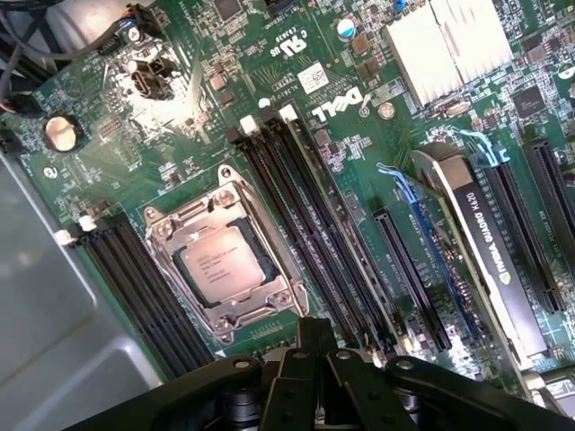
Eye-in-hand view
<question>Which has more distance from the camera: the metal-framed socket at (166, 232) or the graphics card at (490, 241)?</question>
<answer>the metal-framed socket</answer>
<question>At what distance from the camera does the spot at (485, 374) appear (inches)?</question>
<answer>approx. 8.4 inches</answer>
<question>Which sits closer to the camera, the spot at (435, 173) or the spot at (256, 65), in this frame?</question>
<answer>the spot at (435, 173)</answer>
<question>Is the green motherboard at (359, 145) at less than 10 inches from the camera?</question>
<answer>yes</answer>
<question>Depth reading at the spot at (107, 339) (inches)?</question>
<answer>approx. 9.1 inches</answer>
